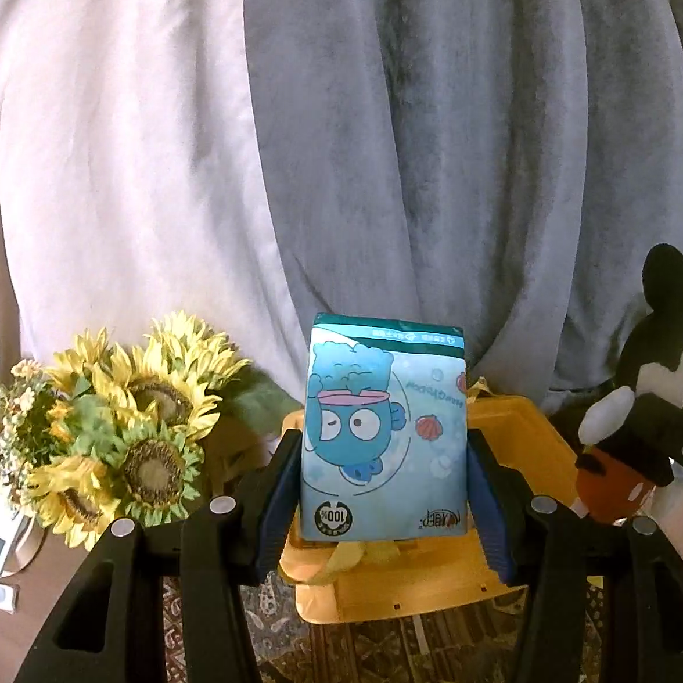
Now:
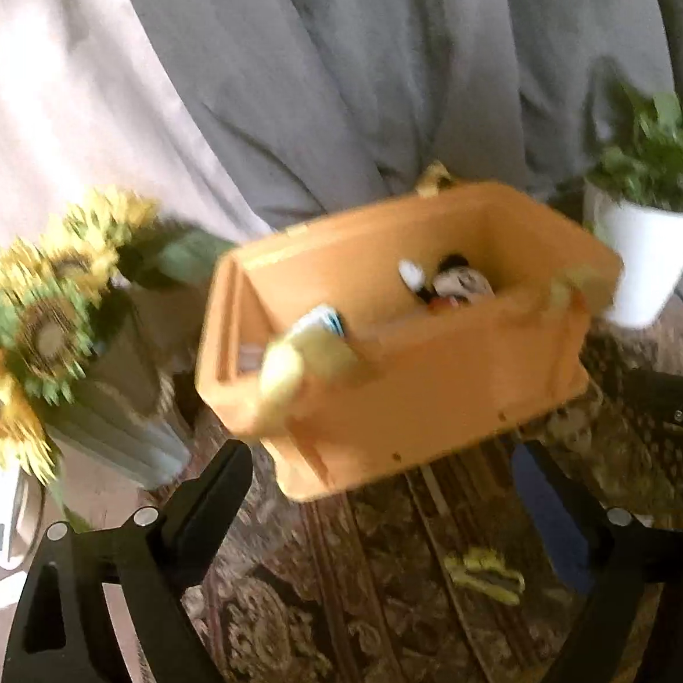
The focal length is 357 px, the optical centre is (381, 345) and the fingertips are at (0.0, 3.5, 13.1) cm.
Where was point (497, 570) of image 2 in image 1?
out of view
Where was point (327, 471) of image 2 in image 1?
[340, 605]
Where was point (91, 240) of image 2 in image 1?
[191, 386]
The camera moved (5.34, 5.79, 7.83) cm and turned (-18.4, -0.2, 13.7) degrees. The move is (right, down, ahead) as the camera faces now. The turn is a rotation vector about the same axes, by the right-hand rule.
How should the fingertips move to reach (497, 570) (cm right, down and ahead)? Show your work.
In image 1: out of view, so can't triangulate
Depth by eye ≈ 19.4 cm
Right of the camera ≈ 7.7 cm
Down from the camera ≈ 14.9 cm
From the fingertips = (right, down, depth) − fingertips = (7.7, 14.9, 19.4) − (0.0, 3.5, 13.1) = (7.7, 11.4, 6.3) cm
Between the fingers? no
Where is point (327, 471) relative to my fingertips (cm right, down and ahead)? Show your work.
In image 1: (340, 605)
Lens distortion: too large to triangulate
Depth by eye ≈ 26.9 cm
Right of the camera ≈ -4.3 cm
Down from the camera ≈ 10.0 cm
From the fingertips = (right, down, depth) − fingertips = (-4.3, 10.0, 26.9) − (0.0, 3.5, 13.1) = (-4.3, 6.5, 13.8) cm
Between the fingers? no
